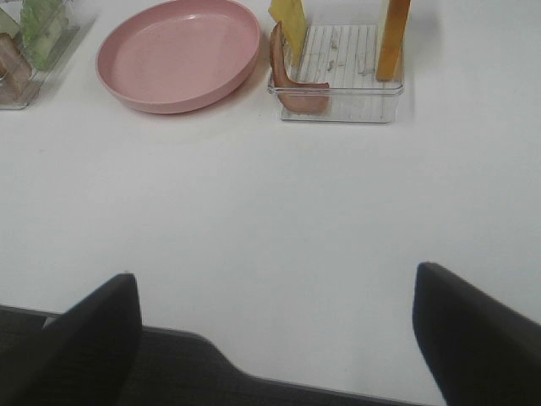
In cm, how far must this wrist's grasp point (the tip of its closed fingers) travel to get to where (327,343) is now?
22.1

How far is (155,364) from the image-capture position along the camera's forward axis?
0.329 metres

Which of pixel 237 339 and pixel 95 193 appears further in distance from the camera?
pixel 95 193

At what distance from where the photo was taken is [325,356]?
0.314 meters

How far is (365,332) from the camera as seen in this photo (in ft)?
1.051

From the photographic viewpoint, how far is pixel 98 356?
9.4cm

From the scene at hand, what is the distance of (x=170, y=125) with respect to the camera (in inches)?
18.82

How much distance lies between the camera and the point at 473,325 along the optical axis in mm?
89

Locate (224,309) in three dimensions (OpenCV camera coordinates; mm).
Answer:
(-38, 99, 345)

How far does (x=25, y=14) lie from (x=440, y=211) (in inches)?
20.56

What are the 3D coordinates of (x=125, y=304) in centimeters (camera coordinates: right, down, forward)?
(-3.7, 3.0, 10.7)

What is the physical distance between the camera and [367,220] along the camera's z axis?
375 millimetres

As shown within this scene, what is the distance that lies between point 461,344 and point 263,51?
19.25 inches

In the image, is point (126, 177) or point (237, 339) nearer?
point (237, 339)

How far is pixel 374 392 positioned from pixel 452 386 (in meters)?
0.221

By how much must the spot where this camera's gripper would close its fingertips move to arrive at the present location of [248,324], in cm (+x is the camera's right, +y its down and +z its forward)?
(-1.8, 7.7, 21.5)

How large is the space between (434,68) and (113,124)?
1.210 feet

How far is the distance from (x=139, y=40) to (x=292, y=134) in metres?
0.271

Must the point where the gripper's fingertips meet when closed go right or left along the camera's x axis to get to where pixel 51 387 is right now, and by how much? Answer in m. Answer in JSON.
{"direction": "left", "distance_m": 0.038}

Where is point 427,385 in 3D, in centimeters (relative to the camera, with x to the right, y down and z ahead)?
(10.8, 13.6, 29.5)

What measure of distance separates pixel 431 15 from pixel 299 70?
183mm

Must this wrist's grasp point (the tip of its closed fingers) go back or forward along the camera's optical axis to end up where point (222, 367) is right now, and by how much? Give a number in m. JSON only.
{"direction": "forward", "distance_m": 0.199}

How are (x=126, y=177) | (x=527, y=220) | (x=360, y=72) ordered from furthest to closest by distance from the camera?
(x=360, y=72) > (x=126, y=177) > (x=527, y=220)

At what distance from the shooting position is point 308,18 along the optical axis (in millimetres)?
565

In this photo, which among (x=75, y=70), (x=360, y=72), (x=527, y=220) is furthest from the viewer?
(x=75, y=70)

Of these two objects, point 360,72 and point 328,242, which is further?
point 360,72

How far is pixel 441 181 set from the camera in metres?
0.388
